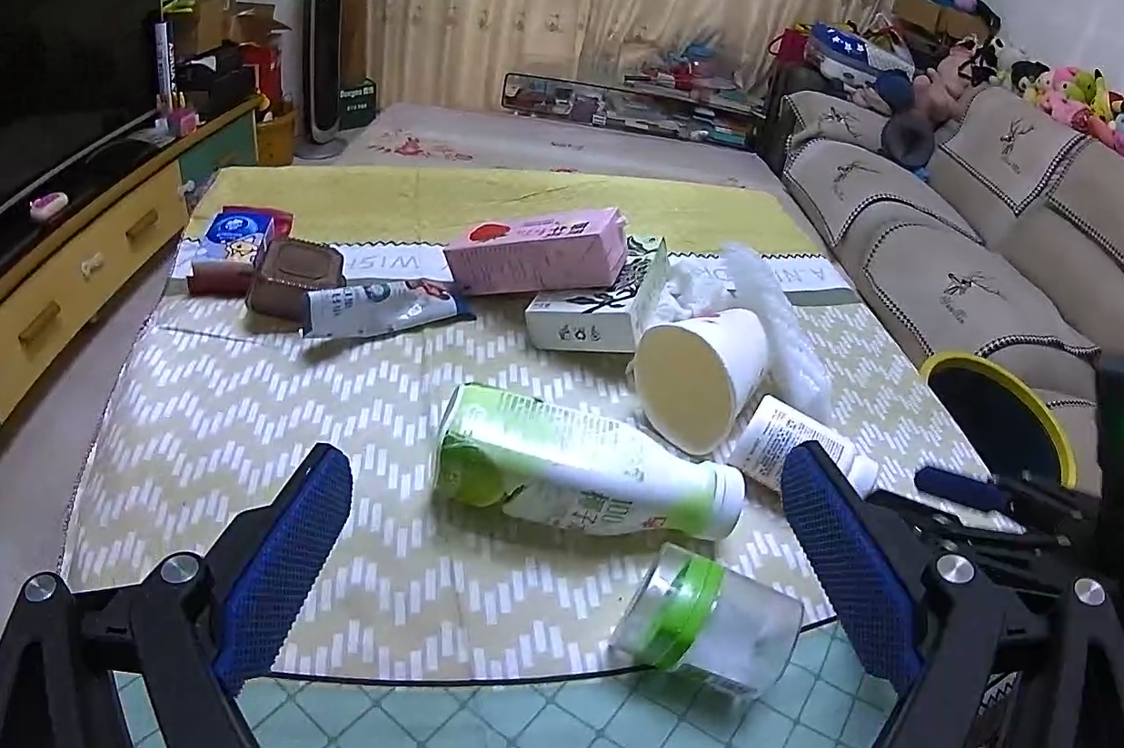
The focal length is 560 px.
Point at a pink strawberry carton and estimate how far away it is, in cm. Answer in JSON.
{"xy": [566, 250], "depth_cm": 36.4}
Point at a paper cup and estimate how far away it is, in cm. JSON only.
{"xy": [698, 369], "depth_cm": 30.4}
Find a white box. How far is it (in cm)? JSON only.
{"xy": [566, 320], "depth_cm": 36.1}
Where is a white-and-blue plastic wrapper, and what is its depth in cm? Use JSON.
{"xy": [370, 308], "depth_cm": 34.9}
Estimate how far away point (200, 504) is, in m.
0.236
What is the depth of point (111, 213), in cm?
118.5
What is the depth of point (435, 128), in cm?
227.0
